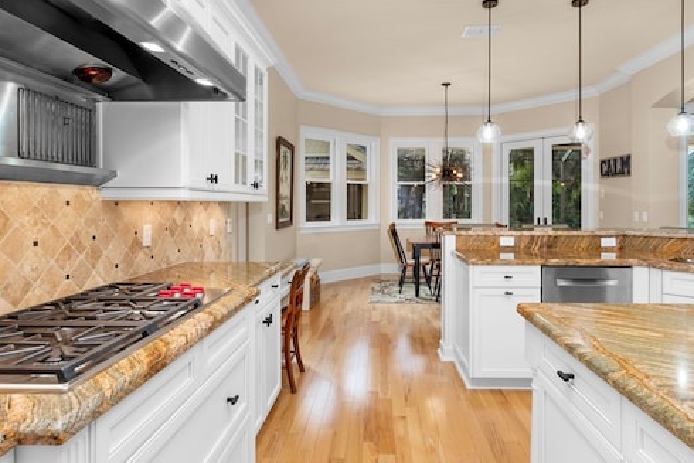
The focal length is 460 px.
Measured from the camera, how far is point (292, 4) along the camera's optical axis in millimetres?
3739

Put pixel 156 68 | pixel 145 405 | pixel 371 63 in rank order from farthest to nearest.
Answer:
pixel 371 63 > pixel 156 68 > pixel 145 405

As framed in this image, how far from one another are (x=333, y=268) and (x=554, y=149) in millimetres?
3926

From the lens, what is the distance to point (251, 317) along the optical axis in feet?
6.92

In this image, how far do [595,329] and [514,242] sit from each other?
2.35 meters

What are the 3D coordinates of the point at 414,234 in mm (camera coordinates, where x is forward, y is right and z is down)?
(7947, 1189, 47)

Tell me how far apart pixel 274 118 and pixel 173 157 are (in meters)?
3.17

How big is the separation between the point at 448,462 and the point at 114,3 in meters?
2.31

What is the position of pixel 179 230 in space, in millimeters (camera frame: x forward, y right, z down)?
(2790, -1005, -10)

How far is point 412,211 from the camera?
7.97 m

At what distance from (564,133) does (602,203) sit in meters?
1.28

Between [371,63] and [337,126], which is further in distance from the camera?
[337,126]

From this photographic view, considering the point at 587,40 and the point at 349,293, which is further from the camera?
the point at 349,293

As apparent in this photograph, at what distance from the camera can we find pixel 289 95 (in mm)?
6098

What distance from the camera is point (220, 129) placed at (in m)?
2.58

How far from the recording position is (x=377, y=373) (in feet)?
11.3

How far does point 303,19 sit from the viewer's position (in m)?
4.02

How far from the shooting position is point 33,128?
5.14 ft

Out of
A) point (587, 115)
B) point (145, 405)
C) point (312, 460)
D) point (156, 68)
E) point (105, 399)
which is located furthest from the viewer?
point (587, 115)

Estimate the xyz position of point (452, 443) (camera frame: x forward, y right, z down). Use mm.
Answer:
(2435, 567, 1135)

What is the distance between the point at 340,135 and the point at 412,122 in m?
1.42

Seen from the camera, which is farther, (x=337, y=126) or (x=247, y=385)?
(x=337, y=126)

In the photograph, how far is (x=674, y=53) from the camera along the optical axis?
4.41 metres
